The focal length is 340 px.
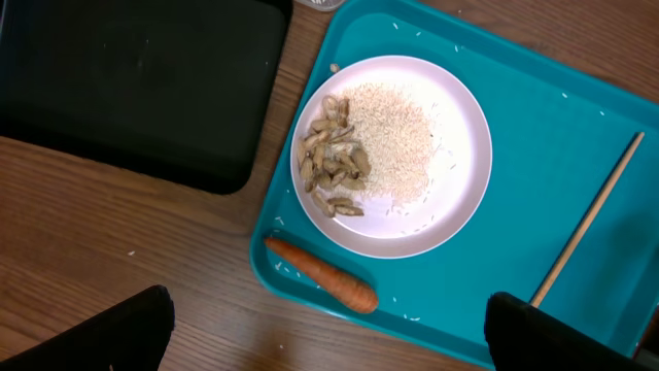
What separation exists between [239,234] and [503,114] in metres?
0.286

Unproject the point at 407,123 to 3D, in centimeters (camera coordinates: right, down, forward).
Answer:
(7.3, -6.0, 31.9)

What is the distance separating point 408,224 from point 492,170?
10.0 centimetres

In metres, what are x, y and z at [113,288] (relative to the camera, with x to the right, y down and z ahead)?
(-0.221, 0.103, 0.337)

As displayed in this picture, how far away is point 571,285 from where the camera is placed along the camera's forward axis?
1.153ft

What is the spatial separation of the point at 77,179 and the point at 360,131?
10.95 inches

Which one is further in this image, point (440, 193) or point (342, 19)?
point (440, 193)

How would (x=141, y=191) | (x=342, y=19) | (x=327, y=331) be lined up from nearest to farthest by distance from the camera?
(x=342, y=19) → (x=141, y=191) → (x=327, y=331)

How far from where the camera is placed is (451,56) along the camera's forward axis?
0.317 metres

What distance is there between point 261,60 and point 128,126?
5.58 inches

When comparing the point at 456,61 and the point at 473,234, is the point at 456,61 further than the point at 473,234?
No

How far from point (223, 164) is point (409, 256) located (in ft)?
0.658

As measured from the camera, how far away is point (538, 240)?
34.4cm

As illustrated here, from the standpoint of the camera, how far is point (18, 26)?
0.303 meters

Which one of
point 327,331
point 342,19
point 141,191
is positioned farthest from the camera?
point 327,331

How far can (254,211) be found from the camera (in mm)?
332

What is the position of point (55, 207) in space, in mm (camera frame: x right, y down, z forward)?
(-271, 21, 325)

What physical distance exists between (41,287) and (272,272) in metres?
0.233

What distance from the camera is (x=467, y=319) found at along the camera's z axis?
0.353 metres

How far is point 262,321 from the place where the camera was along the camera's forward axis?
347mm

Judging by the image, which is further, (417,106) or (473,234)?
(473,234)

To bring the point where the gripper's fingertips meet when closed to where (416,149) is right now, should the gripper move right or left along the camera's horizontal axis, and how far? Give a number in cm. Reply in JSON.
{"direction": "right", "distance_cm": 8.3}

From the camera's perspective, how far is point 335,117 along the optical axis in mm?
309

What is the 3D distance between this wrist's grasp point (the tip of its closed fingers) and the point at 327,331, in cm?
28.2

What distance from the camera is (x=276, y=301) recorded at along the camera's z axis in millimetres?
345

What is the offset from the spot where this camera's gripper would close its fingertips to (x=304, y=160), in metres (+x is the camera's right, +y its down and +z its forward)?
(-0.023, -0.058, 0.214)

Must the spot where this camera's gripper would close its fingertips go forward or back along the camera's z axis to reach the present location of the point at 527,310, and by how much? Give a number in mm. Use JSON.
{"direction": "back", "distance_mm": 17}
